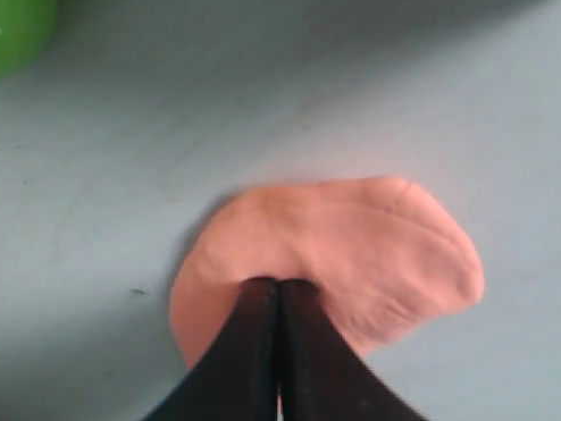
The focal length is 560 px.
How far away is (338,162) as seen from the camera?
0.376 feet

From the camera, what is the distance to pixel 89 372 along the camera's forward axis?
0.15m

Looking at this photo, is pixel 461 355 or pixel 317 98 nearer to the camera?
pixel 317 98

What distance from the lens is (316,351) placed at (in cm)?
8.8

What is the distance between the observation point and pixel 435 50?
0.10m

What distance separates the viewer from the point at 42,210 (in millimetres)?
122

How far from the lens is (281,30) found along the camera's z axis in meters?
0.10

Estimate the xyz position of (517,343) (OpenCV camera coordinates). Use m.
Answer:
(0.057, 0.032, 0.139)

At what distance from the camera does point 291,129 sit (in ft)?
0.36

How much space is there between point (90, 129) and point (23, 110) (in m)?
0.01

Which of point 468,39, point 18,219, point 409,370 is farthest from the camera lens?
point 409,370

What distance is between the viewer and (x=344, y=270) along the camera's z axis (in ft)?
0.38

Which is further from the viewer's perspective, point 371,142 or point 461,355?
point 461,355

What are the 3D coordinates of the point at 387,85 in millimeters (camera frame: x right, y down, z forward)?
(21, -24, 106)

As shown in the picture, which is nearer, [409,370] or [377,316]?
[377,316]

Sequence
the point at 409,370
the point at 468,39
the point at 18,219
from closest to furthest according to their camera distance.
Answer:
the point at 468,39 → the point at 18,219 → the point at 409,370

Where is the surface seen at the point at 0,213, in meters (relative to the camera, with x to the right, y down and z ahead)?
(-0.061, 0.001, 0.123)

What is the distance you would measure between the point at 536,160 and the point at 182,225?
0.245ft

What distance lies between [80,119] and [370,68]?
0.06 m

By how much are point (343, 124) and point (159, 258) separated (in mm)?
52

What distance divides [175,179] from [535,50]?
0.244 ft

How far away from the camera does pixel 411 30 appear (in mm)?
101
